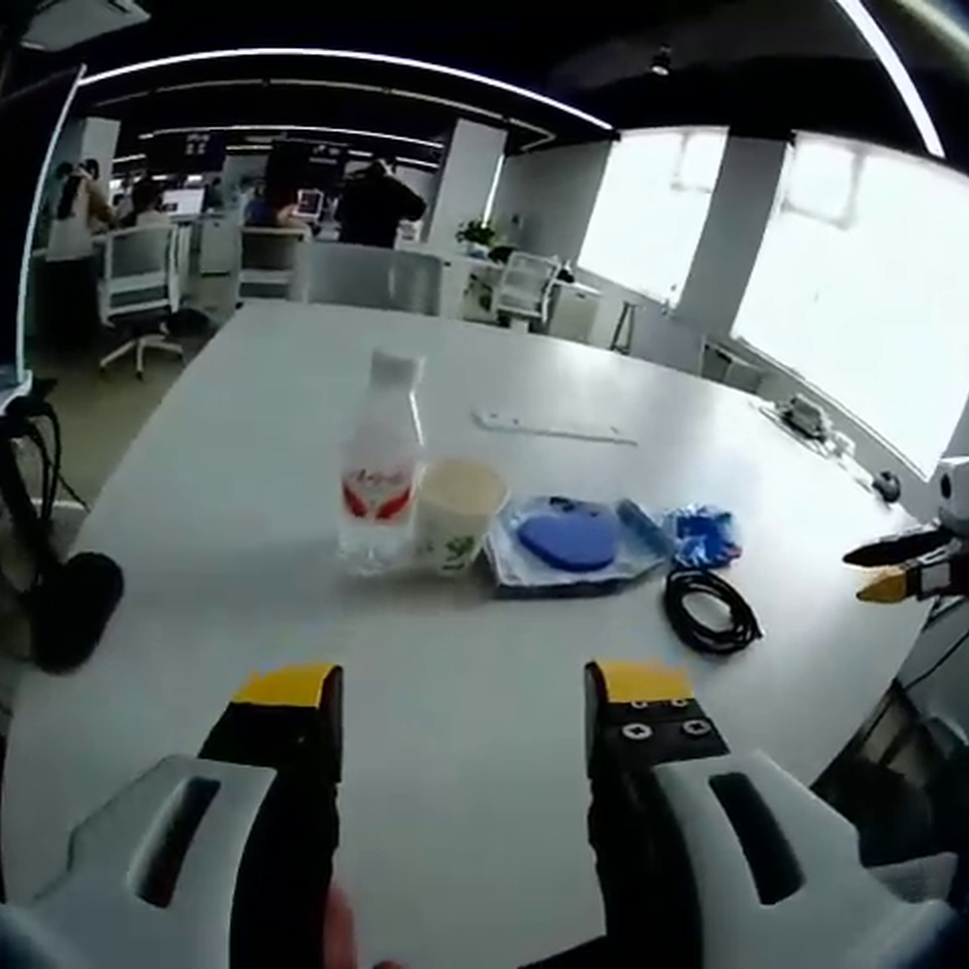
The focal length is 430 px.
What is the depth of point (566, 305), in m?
3.313
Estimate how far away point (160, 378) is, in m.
2.016
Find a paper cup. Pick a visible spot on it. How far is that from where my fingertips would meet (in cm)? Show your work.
Where the fingertips would meet: pixel (457, 646), depth ≈ 12.4 cm
Paper cup: pixel (463, 493), depth ≈ 31.8 cm
Ahead = object depth − fingertip depth = 31.8 − 12.4 = 19.4 cm
Right of the fingertips ≈ 0.1 cm
Down from the fingertips ≈ -4.2 cm
Distance = √(ahead² + right² + down²) = √(19.4² + 0.1² + (-4.2)²) = 19.8 cm
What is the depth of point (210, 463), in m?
0.381
